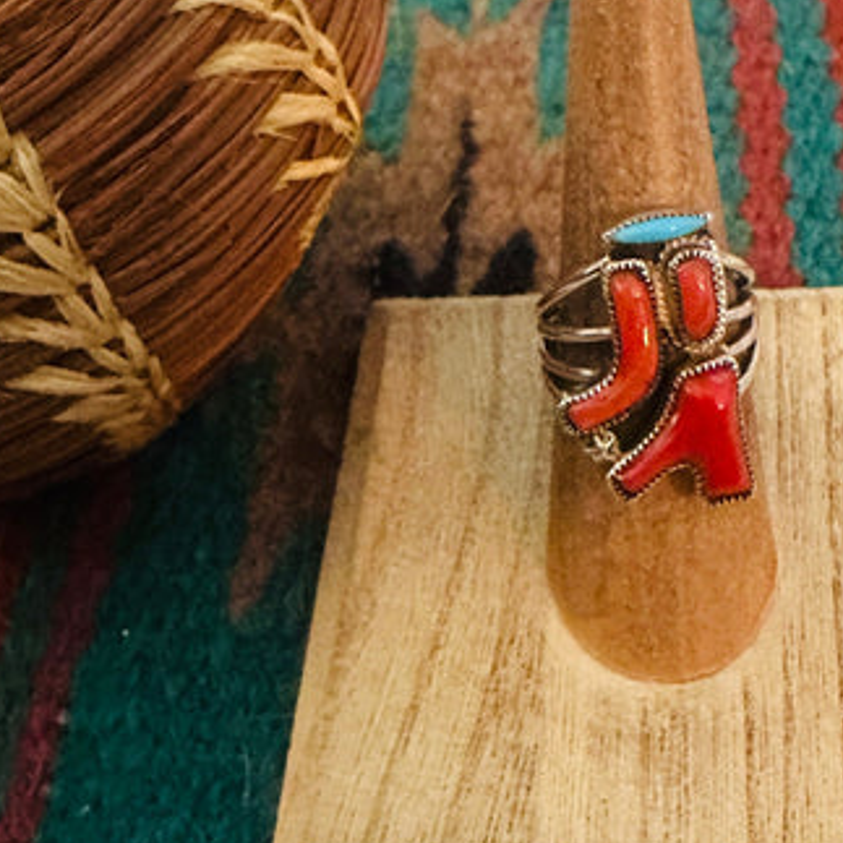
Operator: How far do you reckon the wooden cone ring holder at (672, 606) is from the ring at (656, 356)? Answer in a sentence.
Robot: That's roughly 1.1 inches.
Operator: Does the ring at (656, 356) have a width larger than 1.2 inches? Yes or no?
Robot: no
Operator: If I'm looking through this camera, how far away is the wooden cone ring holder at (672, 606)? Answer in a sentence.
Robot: Its depth is about 7.6 inches.
